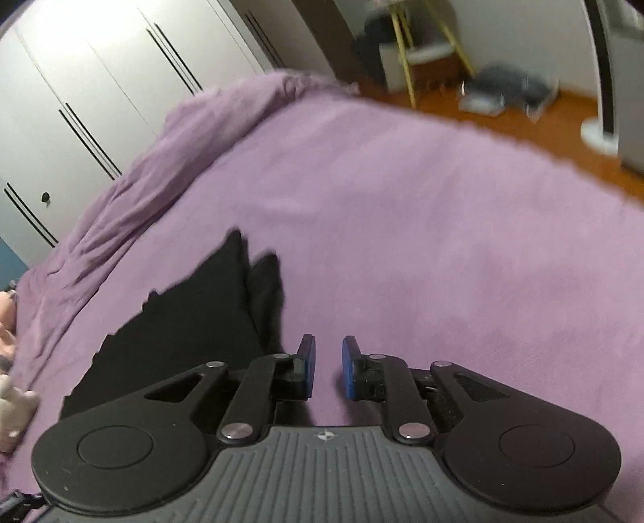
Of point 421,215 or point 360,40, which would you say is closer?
point 421,215

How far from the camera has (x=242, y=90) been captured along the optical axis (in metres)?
0.725

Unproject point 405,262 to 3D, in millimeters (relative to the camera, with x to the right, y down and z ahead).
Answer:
(56, -7, 204)

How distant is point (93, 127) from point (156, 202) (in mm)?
1529

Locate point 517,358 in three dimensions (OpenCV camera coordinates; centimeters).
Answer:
(9.5, 4.2, 12.3)

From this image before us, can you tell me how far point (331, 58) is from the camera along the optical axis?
9.464 ft

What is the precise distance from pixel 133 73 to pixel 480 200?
2143 millimetres

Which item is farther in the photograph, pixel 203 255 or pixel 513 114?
pixel 513 114

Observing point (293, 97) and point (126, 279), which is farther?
point (293, 97)

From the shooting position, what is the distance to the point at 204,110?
70.7cm

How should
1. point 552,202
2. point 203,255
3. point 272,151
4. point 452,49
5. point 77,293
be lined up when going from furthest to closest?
point 452,49
point 77,293
point 272,151
point 203,255
point 552,202

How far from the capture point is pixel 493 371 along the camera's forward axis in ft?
0.411

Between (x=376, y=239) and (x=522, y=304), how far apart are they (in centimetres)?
12.5

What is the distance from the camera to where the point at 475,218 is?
0.642 ft

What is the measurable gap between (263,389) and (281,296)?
6.88 inches

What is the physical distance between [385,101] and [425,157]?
184.4 cm

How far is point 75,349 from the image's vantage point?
48.6 centimetres

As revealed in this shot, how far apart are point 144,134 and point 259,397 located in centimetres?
214.6

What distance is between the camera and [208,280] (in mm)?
279

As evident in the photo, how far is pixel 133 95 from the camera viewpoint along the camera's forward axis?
140.0 cm

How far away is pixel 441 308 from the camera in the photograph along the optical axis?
165mm

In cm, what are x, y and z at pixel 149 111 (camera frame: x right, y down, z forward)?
(-115.3, -106.1, 150.9)

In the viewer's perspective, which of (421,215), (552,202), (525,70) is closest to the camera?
(552,202)
